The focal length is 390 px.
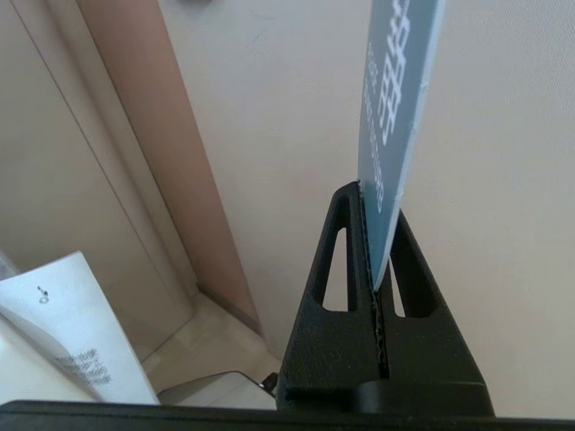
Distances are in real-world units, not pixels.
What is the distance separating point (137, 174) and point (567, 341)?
0.85 metres

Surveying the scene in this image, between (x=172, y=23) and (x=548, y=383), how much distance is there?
23.02 inches

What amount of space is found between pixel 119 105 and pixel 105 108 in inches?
1.02

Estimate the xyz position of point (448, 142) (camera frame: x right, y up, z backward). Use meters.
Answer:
(0.132, 0.060, -0.306)

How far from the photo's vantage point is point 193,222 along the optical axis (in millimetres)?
890

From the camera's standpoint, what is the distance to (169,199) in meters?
0.91

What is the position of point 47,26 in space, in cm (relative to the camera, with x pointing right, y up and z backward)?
(-40.2, 31.8, -68.7)

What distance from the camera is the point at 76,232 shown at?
81.0 centimetres

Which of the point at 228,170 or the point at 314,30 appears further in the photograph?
the point at 228,170

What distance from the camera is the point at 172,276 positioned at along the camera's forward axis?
3.463 ft

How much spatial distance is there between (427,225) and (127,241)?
0.73 metres

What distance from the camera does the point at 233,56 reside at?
421mm

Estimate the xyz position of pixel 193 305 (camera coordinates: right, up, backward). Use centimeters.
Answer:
(-26.9, -26.0, -114.1)

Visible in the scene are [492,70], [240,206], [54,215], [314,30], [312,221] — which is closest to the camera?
[492,70]

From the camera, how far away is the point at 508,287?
350 mm

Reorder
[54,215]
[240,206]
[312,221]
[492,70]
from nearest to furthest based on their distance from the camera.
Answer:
[492,70]
[312,221]
[240,206]
[54,215]

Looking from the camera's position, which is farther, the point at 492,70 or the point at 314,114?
the point at 314,114

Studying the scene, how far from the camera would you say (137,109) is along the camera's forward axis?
74.8 centimetres

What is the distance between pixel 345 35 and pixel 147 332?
3.077ft

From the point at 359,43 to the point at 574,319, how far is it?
30.7 centimetres

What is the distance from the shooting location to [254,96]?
1.435 feet

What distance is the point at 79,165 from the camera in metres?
0.78
